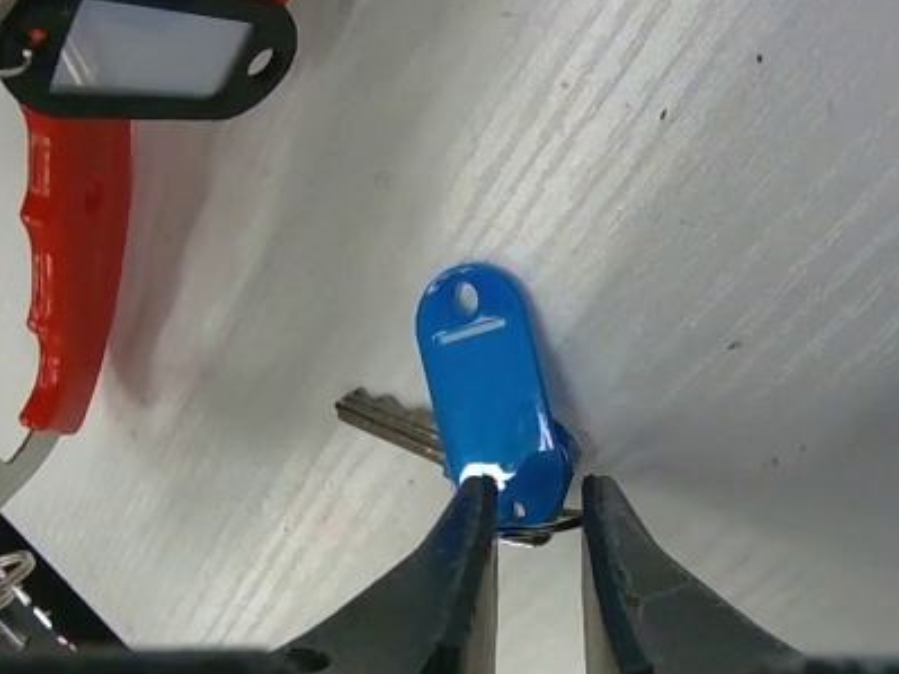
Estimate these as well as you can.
### If each object's y is its pixel distance from the top edge of the image, which is farther from zero, the black-framed tag @ (120, 41) or the blue tag @ (501, 433)?
The blue tag

### Suppose a bug flipped the camera feed horizontally. Would the blue tag @ (501, 433) then show up to the right or left of the black-framed tag @ (120, 41)?
Left

### If you pull the black-framed tag @ (120, 41) toward the centre of the photo, on which side of it are you, left or right?
Right

